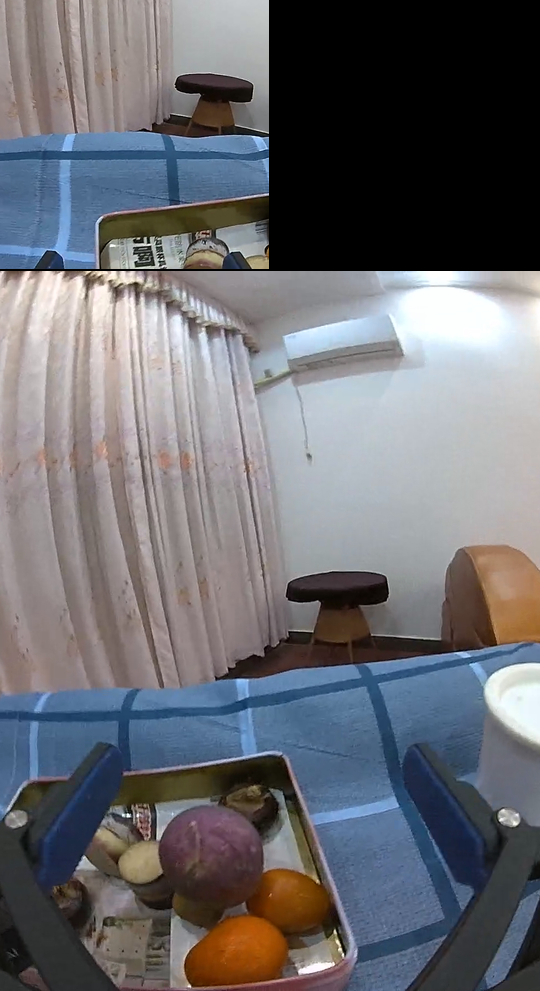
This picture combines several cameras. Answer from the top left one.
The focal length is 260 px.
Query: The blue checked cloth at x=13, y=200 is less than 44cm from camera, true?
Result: Yes
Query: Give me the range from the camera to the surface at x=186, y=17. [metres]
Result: The surface at x=186, y=17 sits about 2.260m away.
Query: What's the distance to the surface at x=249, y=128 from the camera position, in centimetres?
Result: It's roughly 235.0cm from the lens.
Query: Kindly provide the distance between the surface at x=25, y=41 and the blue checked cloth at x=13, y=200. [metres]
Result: Best guess: 1.058m.
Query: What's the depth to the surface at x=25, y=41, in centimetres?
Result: Depth: 108.0cm.
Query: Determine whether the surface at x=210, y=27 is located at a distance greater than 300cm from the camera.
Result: No
